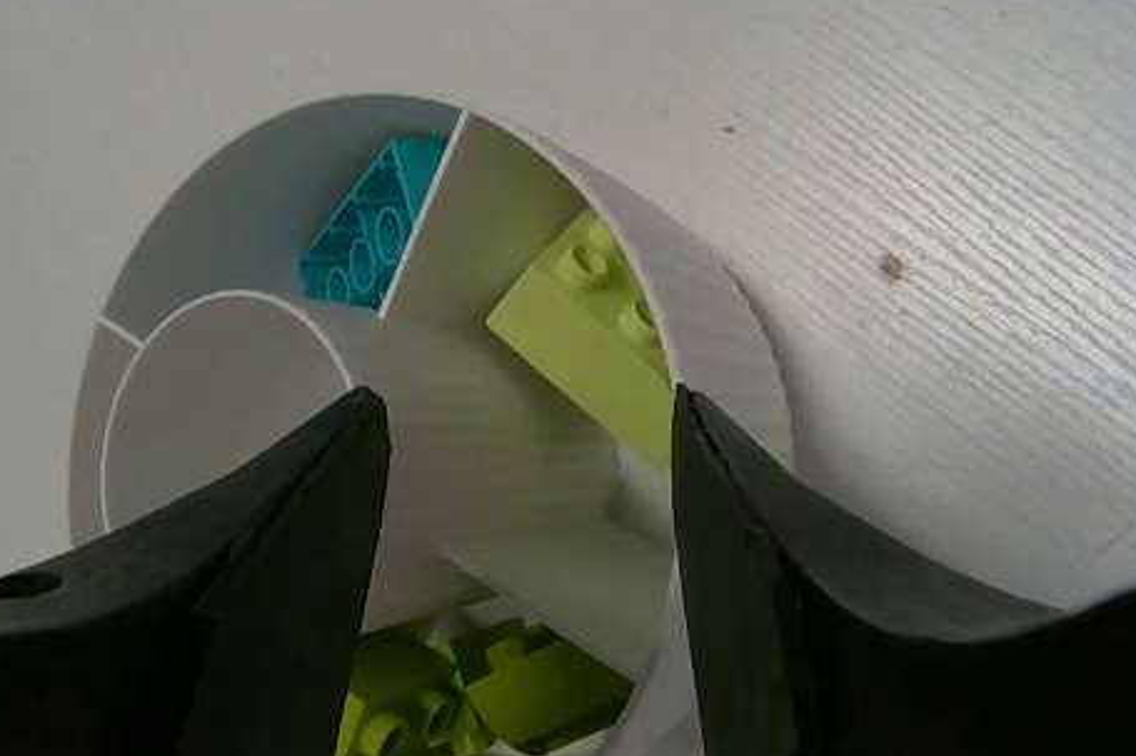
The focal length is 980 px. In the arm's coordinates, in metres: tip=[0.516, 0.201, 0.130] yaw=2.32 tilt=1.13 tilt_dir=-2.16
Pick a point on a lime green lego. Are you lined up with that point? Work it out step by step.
Lime green lego: at (577, 315)
Spot straight below the gripper: (642, 429)
Offset right in the image ≈ -0.011 m
Offset up in the image ≈ 0.022 m
Image right, in the arm's axes = (cos(yaw), sin(yaw)) = (cos(2.32), sin(2.32)) = (-0.681, 0.732)
Image up, in the arm's axes = (-sin(yaw), cos(yaw)) = (-0.732, -0.681)
Move = offset right × image right + offset up × image up = -0.011 × (-0.681, 0.732) + 0.022 × (-0.732, -0.681) = (-0.009, -0.023) m
New position = tip + move = (0.516, 0.201) + (-0.009, -0.023) = (0.507, 0.178) m
Length of the move = √((-0.009)² + (-0.023)²) = 0.025 m
Lined up (within 0.02 m)? 0.025 ≥ 0.02, so no
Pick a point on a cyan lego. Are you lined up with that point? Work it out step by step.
Cyan lego: at (350, 263)
Spot straight below the gripper: (642, 429)
Offset right in the image ≈ -0.076 m
Offset up in the image ≈ 0.042 m
Image right, in the arm's axes = (cos(yaw), sin(yaw)) = (cos(2.32), sin(2.32)) = (-0.681, 0.732)
Image up, in the arm's axes = (-sin(yaw), cos(yaw)) = (-0.732, -0.681)
Move = offset right × image right + offset up × image up = -0.076 × (-0.681, 0.732) + 0.042 × (-0.732, -0.681) = (0.021, -0.084) m
New position = tip + move = (0.516, 0.201) + (0.021, -0.084) = (0.537, 0.117) m
Length of the move = √(0.021² + (-0.084)²) = 0.087 m
Lined up (within 0.02 m)? 0.087 ≥ 0.02, so no
